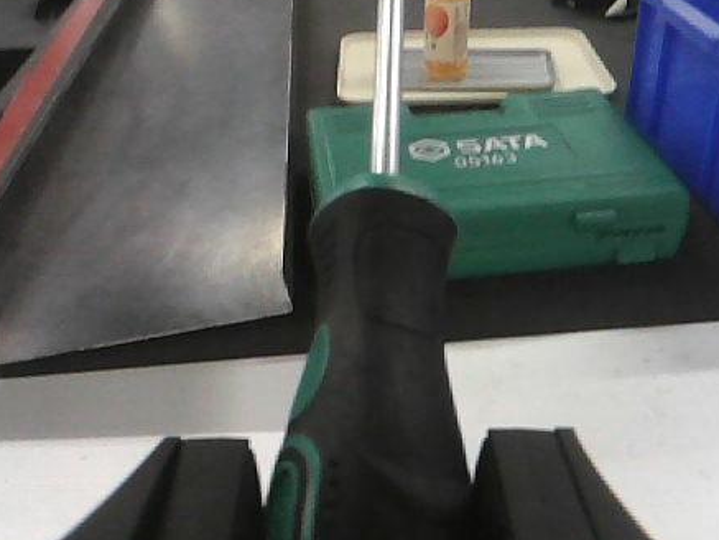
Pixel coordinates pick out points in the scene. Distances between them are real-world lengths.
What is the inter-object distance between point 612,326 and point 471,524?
688 millimetres

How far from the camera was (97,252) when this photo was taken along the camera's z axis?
785 millimetres

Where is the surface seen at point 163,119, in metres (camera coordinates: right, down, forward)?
(-0.245, -0.188, 1.024)

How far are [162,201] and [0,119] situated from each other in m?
0.400

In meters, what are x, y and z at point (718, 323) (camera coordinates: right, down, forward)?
(0.333, 0.050, 0.755)

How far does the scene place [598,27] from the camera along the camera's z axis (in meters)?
1.326

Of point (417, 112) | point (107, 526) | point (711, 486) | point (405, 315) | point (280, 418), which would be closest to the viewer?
point (107, 526)

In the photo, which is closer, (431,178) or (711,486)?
(711,486)

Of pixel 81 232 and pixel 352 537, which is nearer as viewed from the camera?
pixel 352 537

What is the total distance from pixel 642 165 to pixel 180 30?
823 mm

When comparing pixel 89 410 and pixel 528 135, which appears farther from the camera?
pixel 528 135

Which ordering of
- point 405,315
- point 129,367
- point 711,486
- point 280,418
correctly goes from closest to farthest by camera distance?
point 405,315 < point 711,486 < point 280,418 < point 129,367

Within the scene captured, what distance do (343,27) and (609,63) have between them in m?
0.439

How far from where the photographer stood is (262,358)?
74.2 cm

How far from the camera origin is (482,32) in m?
1.273

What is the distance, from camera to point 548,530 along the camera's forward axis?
0.088 m

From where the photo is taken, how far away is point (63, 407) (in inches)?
27.54

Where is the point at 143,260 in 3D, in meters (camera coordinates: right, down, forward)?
(-0.202, -0.008, 0.763)

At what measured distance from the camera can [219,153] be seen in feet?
3.050

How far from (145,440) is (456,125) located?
44.7 cm

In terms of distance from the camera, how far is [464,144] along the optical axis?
32.50 inches

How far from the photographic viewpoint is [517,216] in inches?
28.65
